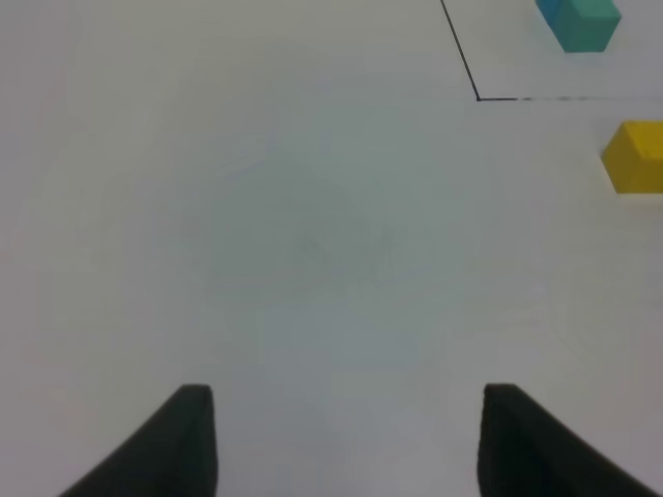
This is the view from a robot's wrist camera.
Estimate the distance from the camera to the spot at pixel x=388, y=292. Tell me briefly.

Depth: 41.4 centimeters.

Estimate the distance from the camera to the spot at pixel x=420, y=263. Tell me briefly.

Depth: 43.1 centimeters.

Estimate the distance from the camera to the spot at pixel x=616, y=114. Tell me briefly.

Depth: 54.1 centimeters.

